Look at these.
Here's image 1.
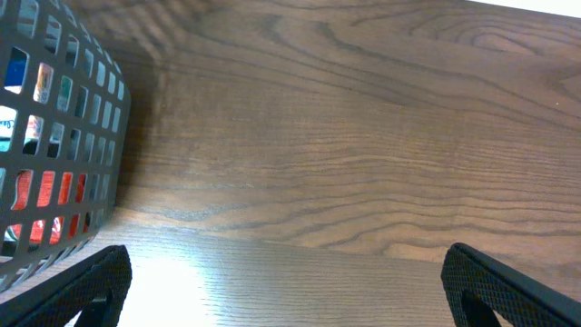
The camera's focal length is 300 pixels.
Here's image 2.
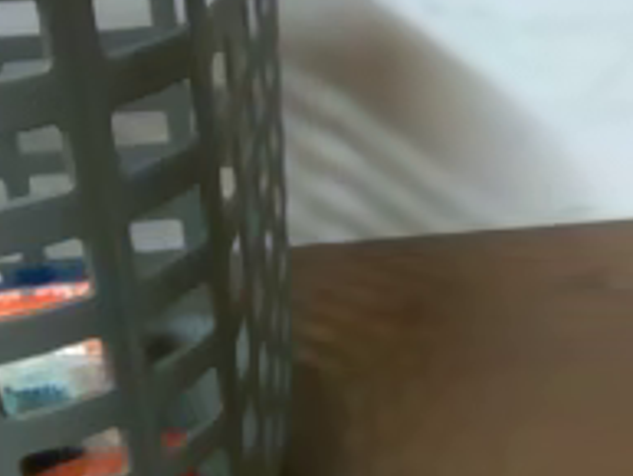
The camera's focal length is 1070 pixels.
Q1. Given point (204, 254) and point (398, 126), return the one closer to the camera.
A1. point (204, 254)

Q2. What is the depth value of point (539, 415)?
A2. approximately 0.444 m

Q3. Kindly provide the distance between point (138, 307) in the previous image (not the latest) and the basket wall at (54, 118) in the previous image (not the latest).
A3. approximately 0.243 m

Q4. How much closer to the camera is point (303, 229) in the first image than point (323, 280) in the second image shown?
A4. 0.239 m

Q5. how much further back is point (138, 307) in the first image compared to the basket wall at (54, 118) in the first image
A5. approximately 0.134 m

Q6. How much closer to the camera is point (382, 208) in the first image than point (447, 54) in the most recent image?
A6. 0.227 m

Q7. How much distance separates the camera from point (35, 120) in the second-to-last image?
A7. approximately 0.195 m

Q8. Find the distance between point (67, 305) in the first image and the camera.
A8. approximately 0.065 m

